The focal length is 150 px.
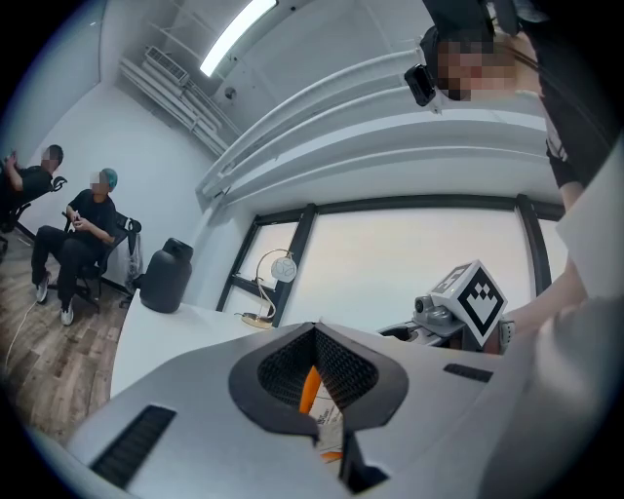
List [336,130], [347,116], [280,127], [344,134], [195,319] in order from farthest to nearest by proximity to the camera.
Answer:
[280,127] > [344,134] > [336,130] > [347,116] > [195,319]

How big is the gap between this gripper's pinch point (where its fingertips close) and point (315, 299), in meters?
1.000

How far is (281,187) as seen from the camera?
1324 millimetres

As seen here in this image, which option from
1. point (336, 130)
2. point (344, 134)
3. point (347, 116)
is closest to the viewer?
point (347, 116)

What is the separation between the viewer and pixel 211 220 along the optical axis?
2.242m

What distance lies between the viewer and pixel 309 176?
3.759ft

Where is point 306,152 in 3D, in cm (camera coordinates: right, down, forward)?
(-5.0, -82.2, 111.1)

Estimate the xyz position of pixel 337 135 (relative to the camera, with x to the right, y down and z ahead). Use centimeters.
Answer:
(19.5, -87.9, 96.2)

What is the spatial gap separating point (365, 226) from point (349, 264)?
1.047 feet

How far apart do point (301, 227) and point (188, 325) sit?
110.7cm

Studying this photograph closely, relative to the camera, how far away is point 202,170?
209.9 centimetres

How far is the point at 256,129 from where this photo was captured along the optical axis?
0.936 m

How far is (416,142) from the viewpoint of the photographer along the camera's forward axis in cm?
70.6

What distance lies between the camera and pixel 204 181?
179.6cm

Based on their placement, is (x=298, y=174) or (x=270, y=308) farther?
(x=298, y=174)

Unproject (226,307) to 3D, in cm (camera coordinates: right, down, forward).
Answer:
(-105.8, 71.5, 160.0)

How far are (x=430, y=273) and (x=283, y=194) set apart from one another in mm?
1334

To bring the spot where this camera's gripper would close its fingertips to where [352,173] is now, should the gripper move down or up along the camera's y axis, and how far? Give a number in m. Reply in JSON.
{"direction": "up", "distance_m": 0.565}

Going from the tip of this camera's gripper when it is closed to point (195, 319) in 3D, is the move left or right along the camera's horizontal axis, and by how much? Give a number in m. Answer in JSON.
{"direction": "left", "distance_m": 0.417}

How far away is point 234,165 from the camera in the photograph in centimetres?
230.8

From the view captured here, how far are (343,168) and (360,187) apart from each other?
0.185m

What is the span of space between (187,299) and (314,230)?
2.016 m

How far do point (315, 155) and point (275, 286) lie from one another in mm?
1191

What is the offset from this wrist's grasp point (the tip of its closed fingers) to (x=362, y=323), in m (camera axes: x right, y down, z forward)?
(0.293, 0.393, 0.705)

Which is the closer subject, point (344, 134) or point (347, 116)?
point (347, 116)

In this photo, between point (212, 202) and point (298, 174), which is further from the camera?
point (212, 202)

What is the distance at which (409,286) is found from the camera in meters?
0.754
